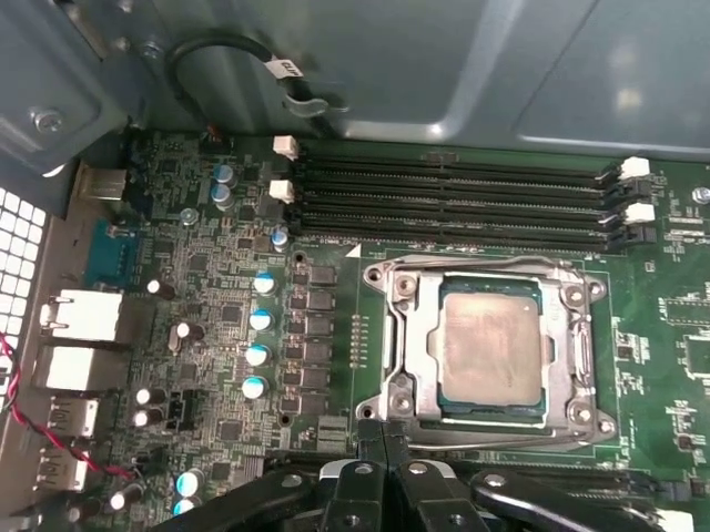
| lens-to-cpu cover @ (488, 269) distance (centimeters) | 19 |
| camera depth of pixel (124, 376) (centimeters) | 17 |
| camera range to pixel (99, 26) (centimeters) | 13 |
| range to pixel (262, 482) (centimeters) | 10 |
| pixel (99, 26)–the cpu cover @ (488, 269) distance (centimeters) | 16 |
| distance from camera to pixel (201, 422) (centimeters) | 17 |
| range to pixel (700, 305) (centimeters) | 19 |
